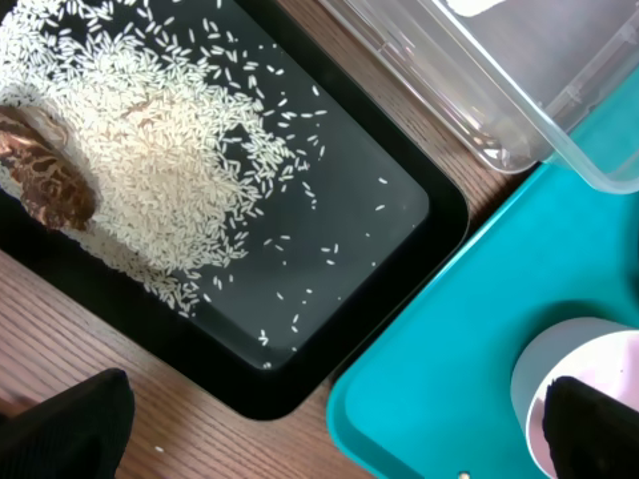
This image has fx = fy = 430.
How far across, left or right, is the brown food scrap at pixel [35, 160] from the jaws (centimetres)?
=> 16.0 cm left.
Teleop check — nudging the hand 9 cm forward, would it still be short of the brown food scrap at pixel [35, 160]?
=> Yes.
